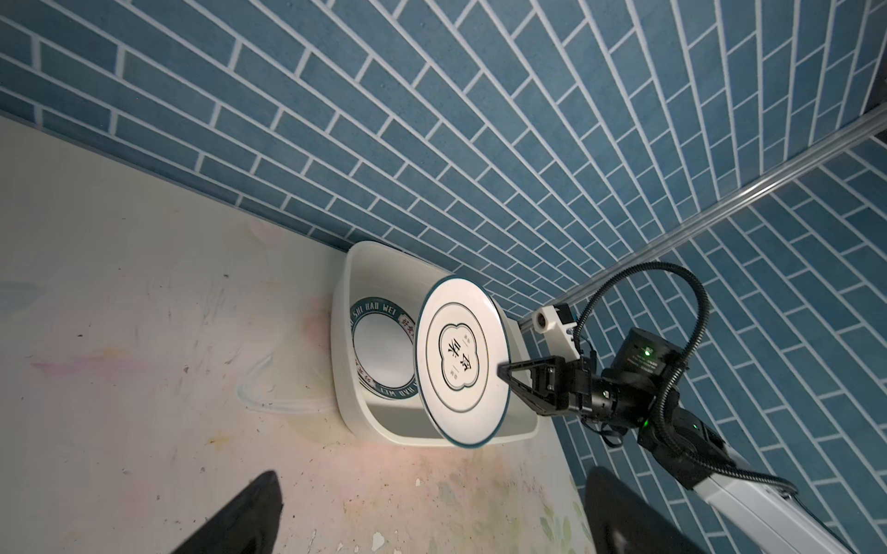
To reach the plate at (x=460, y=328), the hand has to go right.
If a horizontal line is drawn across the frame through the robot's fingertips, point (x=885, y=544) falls below it.
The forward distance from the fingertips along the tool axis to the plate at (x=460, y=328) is 10.1 inches.
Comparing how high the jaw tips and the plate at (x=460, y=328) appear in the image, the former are lower.
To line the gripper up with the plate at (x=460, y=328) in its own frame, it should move 1.2 inches right and 4.5 inches down.
